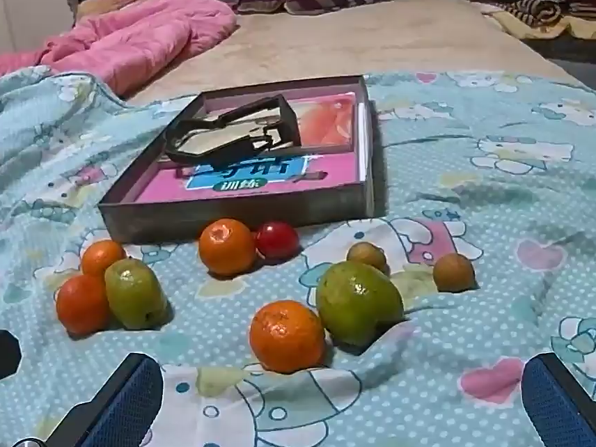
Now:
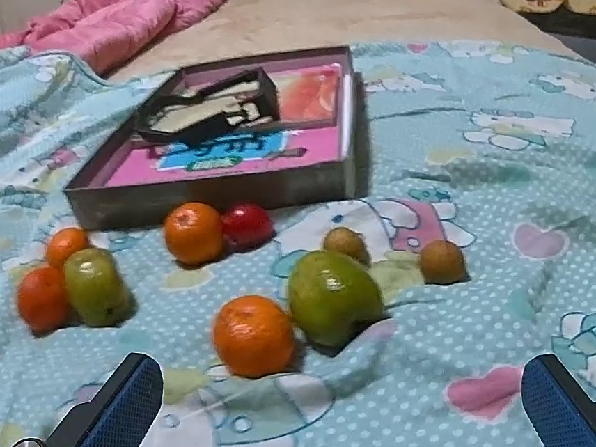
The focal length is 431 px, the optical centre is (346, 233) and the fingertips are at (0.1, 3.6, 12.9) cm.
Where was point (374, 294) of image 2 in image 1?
[396, 299]
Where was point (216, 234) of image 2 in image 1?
[249, 247]
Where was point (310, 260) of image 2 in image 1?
[338, 270]
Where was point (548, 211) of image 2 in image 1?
[548, 228]
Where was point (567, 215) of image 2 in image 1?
[565, 232]
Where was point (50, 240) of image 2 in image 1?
[84, 251]
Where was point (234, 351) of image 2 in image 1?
[271, 350]
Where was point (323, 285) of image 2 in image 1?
[352, 291]
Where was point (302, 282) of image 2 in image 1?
[331, 289]
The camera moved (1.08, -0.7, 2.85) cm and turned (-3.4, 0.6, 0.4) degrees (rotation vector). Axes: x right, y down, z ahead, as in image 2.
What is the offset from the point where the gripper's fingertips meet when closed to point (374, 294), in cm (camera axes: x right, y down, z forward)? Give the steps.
Same point in image 1: (396, 299)
Lens distortion: small
Without the rotation = (396, 299) rotated by (3.4, -0.6, -0.4) degrees = (391, 273)
Shift in y = 273 − 294 = -21 px
Pixels from centre = 273 − 233 = 40 px
Depth = (focal length × move down − pixels from centre × move ahead) / shift = (431 × (-0.7) − 40 × 2.85) / (-21) = (-301.7 − 114) / (-21) = -415.7 / (-21) = 19.8 cm
Right of the camera = (x − centre x) × depth / focal length = (374 − 346) × 19.8 / 431 = 1.3 cm
Down from the camera = (y − centre y) × depth / focal length = (294 − 233) × 19.8 / 431 = 2.8 cm
Offset = (right, down, depth) − fingertips = (1.3, 2.8, 19.8) − (0.1, 3.6, 12.9) = (1.2, -0.8, 6.9) cm
Is that point where the fingertips would close? no
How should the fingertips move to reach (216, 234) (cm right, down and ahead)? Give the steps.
Same point in image 1: (249, 247)
Lens distortion: too large to triangulate
Depth ≈ 25.9 cm
Right of the camera ≈ -8.0 cm
Down from the camera ≈ 0.0 cm
Offset = (right, down, depth) − fingertips = (-8.0, 0.0, 25.9) − (0.1, 3.6, 12.9) = (-8.1, -3.6, 13.0) cm
Is that point where the fingertips would close? no
